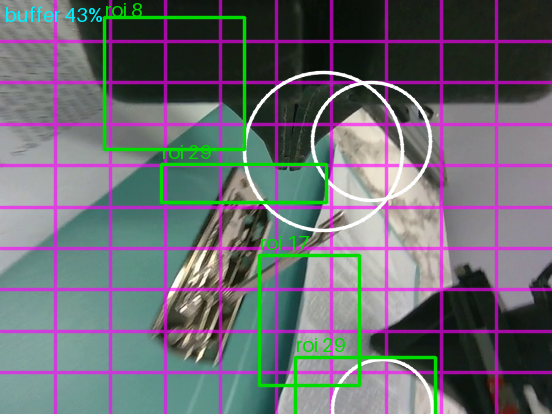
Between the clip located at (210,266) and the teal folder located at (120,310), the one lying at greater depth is the clip.
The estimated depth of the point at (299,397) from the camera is 7.7 inches.
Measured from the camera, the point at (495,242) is 20.4 inches away.
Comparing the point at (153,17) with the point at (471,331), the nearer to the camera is the point at (153,17).
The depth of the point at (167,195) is 6.1 inches.
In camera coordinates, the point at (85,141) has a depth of 5.1 inches.
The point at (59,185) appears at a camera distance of 4.7 inches.
